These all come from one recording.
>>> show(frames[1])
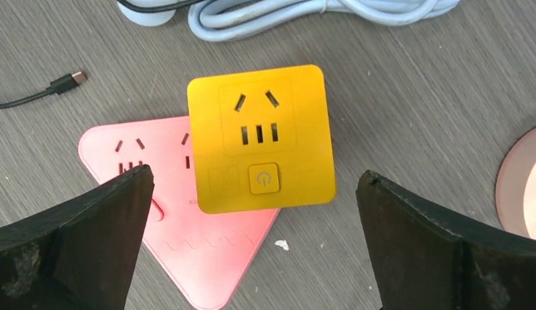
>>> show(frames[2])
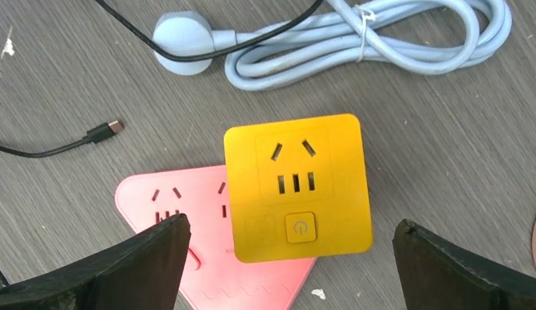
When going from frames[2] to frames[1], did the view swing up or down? Down.
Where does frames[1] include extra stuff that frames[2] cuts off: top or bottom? Bottom.
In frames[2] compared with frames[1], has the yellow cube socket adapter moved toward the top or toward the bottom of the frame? Toward the bottom.
